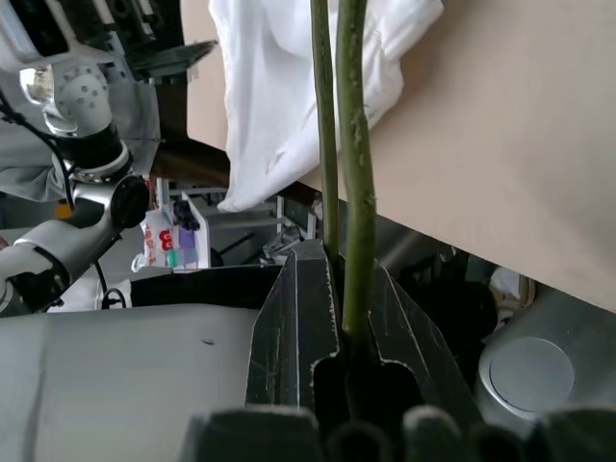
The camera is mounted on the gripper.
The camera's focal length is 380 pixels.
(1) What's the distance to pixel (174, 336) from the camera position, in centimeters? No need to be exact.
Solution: 29 centimeters
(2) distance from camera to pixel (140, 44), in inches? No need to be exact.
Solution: 10 inches
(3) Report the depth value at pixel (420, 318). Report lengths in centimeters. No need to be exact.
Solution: 7 centimeters
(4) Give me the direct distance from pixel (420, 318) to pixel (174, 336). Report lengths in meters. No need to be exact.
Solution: 0.26 meters
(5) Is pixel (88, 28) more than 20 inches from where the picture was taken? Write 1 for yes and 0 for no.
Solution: 0
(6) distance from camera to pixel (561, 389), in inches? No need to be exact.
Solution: 10 inches
